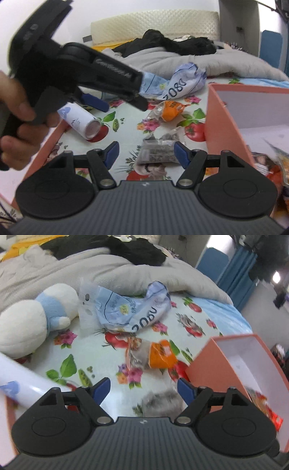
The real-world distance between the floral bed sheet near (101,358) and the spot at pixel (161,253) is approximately 65.5 cm.
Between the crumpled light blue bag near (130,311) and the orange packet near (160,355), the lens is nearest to the orange packet.
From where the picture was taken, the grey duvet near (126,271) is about 40.3 cm away.
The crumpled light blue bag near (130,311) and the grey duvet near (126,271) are 17.4 cm apart.
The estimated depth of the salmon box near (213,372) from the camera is 23.3 cm.
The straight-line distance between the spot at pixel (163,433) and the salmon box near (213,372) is 22.3 cm.
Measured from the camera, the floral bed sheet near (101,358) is 27.1 cm away.
